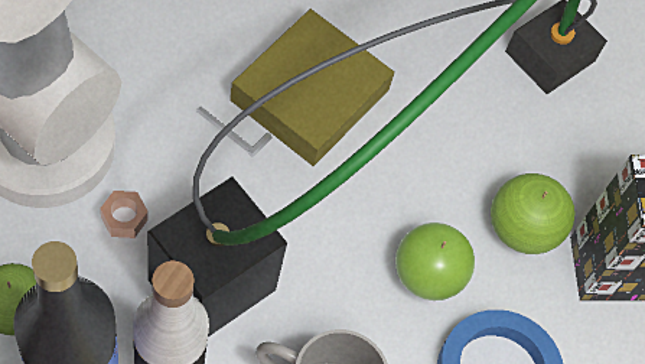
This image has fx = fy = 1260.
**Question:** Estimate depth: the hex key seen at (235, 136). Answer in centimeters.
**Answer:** 122.0

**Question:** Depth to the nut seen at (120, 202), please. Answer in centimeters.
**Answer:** 117.0

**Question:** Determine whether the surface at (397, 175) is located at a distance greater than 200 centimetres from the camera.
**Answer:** No.

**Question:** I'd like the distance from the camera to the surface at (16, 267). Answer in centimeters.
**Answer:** 108.3

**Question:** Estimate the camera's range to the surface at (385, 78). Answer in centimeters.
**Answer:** 123.6

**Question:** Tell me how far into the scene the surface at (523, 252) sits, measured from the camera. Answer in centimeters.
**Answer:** 118.2

